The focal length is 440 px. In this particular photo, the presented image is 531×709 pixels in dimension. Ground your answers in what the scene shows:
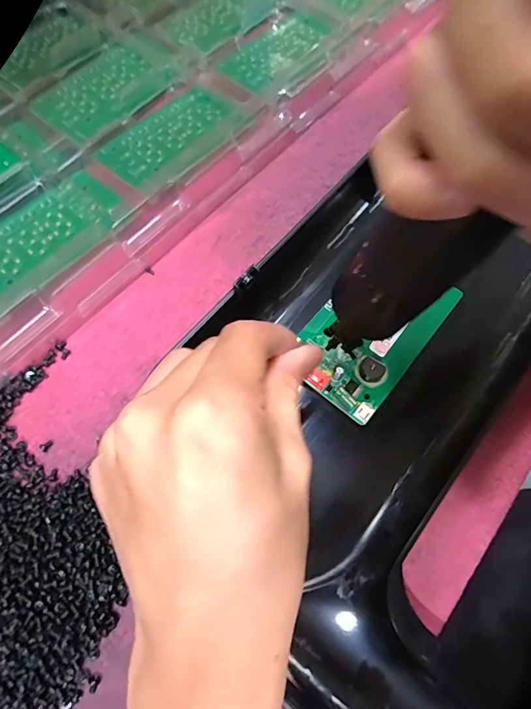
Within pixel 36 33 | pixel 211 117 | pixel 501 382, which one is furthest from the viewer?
pixel 36 33

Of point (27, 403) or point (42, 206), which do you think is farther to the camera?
point (42, 206)

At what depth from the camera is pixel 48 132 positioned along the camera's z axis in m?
0.303

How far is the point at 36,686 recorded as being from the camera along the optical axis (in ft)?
0.615

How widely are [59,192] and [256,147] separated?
13.3 cm

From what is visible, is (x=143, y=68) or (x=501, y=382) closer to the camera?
(x=501, y=382)

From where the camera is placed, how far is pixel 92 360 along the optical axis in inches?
9.90

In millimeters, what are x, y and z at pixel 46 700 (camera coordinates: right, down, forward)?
(-94, 149, 188)

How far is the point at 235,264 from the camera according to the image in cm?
27.9

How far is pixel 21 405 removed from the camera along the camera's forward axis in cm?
24.0

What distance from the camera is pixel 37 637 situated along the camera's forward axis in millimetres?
191

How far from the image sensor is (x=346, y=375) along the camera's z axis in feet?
0.795

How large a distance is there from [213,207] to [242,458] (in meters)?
0.214

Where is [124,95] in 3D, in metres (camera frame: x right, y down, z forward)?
(-0.101, -0.185, 0.314)

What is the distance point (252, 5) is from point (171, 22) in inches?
2.65

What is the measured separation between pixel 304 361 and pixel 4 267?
193 millimetres

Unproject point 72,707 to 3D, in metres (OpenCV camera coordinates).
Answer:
(-0.084, 0.153, 0.190)

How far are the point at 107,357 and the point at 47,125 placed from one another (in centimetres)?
18.0

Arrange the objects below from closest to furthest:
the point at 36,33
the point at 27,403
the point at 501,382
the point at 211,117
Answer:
the point at 27,403 → the point at 501,382 → the point at 211,117 → the point at 36,33

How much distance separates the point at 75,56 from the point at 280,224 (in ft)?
0.679

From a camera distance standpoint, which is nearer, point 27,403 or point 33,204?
point 27,403

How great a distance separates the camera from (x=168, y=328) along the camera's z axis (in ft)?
0.853

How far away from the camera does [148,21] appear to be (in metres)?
0.345
